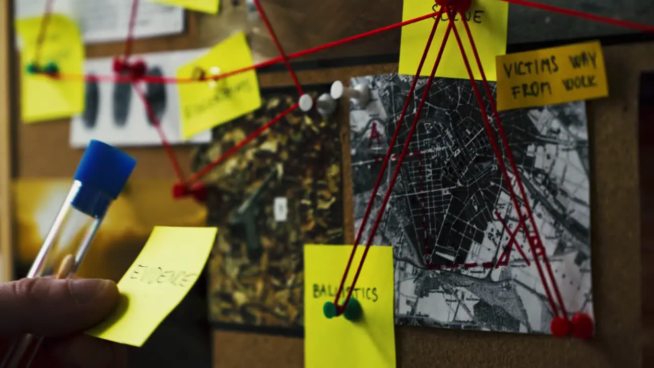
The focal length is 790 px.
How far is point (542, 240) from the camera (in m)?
0.516
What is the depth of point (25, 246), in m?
0.733
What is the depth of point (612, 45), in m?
0.505
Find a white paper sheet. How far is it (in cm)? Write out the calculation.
Position in the image: (134, 106)
Endpoints: (70, 136), (207, 50)
Span in the image = √((207 − 70)² + (136 − 50)²) = 162 px
Actual span ≈ 14.0 cm
Depth = focal length × actual span / span in the image = 790 × 14.0 / 162 = 68.3 cm
